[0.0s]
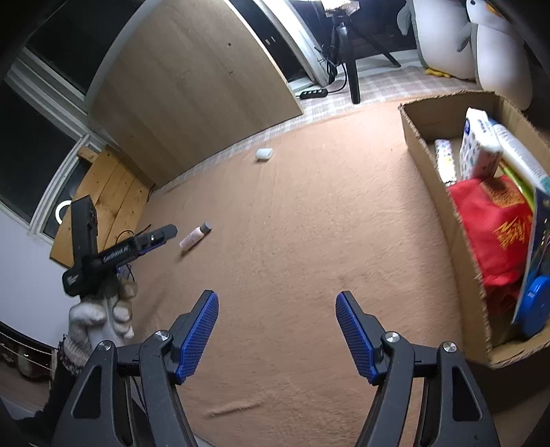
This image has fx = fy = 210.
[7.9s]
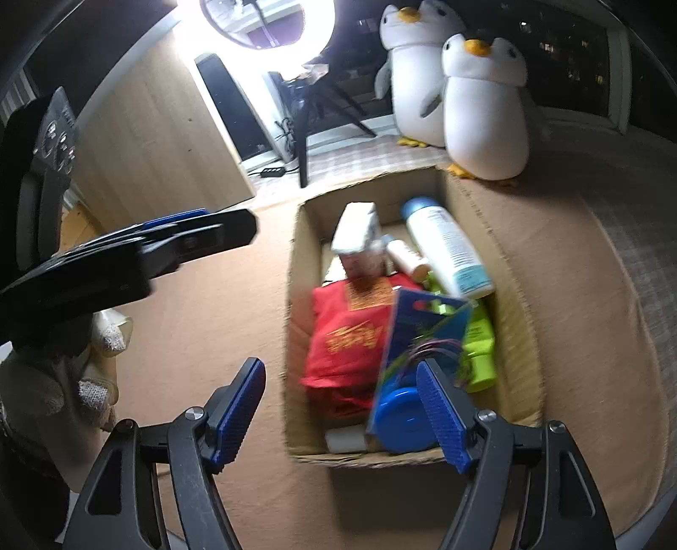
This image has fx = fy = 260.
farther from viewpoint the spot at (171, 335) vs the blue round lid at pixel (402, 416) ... the spot at (171, 335)
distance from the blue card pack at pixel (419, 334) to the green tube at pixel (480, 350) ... 4.9 centimeters
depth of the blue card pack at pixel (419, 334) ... 16.7 centimeters
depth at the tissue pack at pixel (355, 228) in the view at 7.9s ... 20.0 centimeters
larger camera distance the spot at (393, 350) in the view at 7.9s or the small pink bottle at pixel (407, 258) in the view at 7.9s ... the small pink bottle at pixel (407, 258) in the view at 7.9s
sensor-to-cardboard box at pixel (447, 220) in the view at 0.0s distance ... 13.6 centimeters
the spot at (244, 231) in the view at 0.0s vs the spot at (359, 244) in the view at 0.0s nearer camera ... the spot at (359, 244) in the view at 0.0s
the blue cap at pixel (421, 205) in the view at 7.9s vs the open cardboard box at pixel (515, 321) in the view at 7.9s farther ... the blue cap
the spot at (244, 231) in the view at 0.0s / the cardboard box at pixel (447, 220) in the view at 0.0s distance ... 25.4 centimeters
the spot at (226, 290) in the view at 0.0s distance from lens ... 27.5 centimeters
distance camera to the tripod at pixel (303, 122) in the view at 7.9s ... 36.3 centimeters
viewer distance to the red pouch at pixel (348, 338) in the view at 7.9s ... 18.1 centimeters
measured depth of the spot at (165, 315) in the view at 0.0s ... 32.9 centimeters
